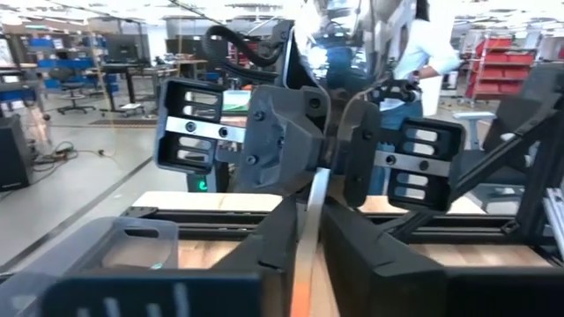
The depth of the surface at 147,174 is 293.3 centimeters.
The camera is separated from the surface at 350,84 by 16.4 centimeters.
As for the surface at 196,87 and the surface at 105,69, the farther away is the surface at 105,69.
From where the picture was taken, the surface at 546,218 is about 48.1 centimeters away.
Comparing the surface at 442,165 with the surface at 19,91, the object at greater depth is the surface at 19,91.
A straight line from the surface at 147,174 to the surface at 350,84 would be 312.8 centimeters long.
